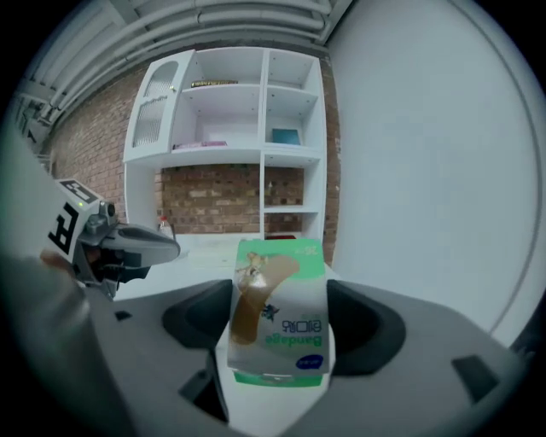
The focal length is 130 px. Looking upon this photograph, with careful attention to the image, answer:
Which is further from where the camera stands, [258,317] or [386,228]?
[386,228]

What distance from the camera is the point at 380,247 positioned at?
0.56m

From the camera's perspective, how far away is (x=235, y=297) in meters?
0.08

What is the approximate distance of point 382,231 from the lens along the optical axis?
1.808 ft

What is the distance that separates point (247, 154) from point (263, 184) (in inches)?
7.37

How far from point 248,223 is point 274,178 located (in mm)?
343

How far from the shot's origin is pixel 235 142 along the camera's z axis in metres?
0.70

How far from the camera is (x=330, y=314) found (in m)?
0.08

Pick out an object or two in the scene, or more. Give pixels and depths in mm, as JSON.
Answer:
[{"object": "small green-and-white bandage box", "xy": [281, 311], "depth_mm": 74}]

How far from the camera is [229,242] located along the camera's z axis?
0.67m

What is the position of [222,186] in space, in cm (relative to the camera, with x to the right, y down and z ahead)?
(-34.9, -19.9, 78.9)

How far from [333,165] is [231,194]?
0.76 metres

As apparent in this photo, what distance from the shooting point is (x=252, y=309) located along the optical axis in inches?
2.99

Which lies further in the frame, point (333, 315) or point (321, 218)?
point (321, 218)

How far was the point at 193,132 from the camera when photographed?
612mm

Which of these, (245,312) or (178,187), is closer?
(245,312)

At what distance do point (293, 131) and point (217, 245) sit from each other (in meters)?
0.79

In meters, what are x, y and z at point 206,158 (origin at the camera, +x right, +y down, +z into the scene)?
(-0.350, -0.299, 0.575)
